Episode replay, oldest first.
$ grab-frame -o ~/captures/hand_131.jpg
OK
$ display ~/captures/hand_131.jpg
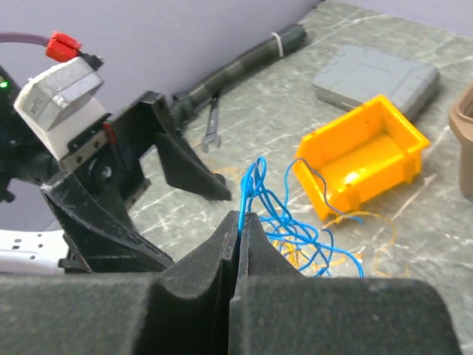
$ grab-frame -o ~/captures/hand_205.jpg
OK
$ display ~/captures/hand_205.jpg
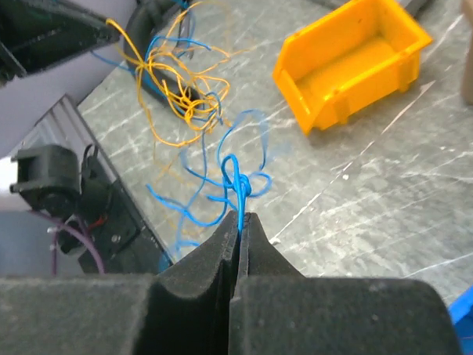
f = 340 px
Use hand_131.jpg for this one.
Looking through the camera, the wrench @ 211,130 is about 75.4 centimetres away.
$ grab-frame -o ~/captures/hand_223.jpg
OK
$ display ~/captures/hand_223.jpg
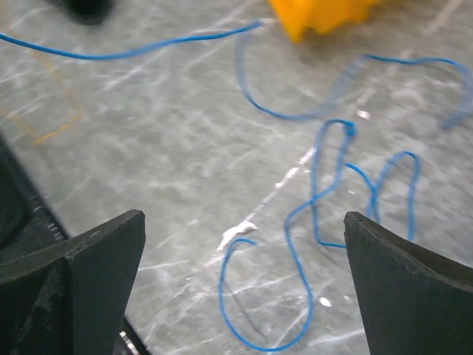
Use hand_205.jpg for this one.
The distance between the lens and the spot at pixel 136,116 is 64.1 centimetres.
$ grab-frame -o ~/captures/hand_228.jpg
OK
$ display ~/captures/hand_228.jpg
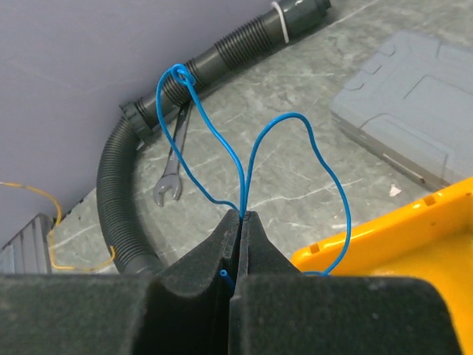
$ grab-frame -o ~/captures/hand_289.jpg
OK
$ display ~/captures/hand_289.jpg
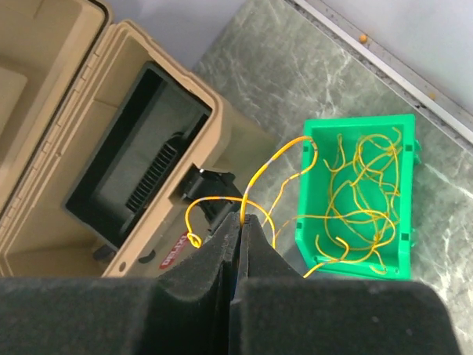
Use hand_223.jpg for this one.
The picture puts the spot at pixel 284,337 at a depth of 24.7 centimetres.
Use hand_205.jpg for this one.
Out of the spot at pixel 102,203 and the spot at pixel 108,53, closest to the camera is the spot at pixel 102,203.
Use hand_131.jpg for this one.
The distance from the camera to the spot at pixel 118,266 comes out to 28.2 centimetres.
